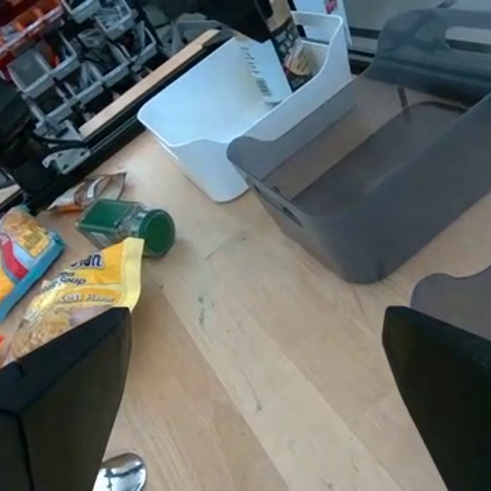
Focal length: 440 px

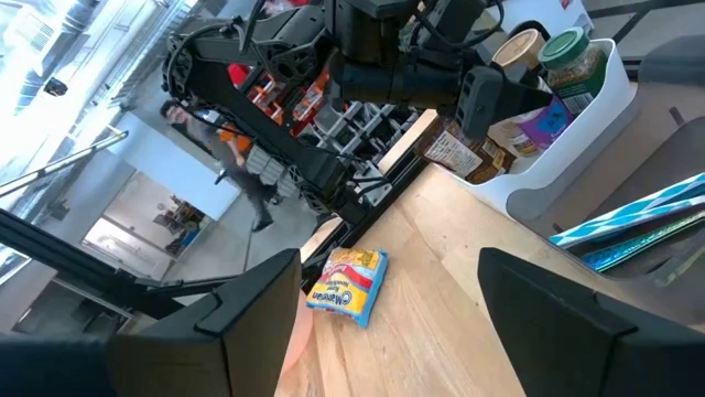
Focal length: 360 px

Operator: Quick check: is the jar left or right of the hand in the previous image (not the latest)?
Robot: left
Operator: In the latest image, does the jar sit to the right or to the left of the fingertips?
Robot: right
